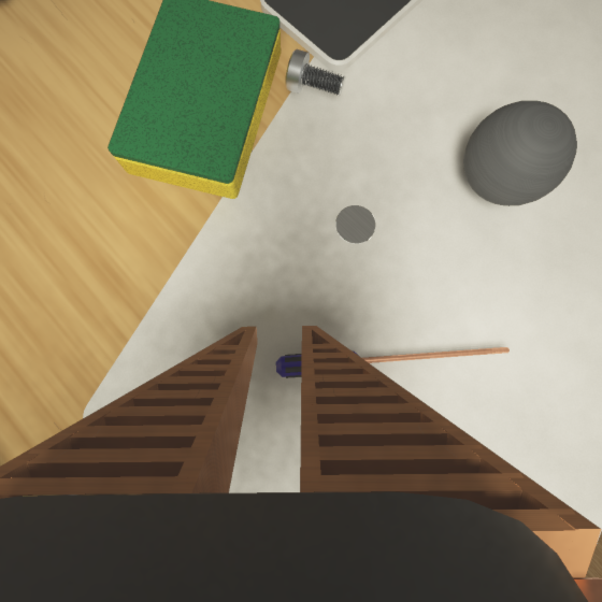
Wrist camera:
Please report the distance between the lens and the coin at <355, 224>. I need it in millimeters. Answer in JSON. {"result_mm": 233}
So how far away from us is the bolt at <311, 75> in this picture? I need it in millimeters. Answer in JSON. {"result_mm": 235}
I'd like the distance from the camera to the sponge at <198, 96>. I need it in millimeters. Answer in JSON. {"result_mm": 218}
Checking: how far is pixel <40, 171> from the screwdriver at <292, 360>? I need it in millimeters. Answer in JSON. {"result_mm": 193}
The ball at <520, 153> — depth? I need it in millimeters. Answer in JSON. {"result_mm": 191}
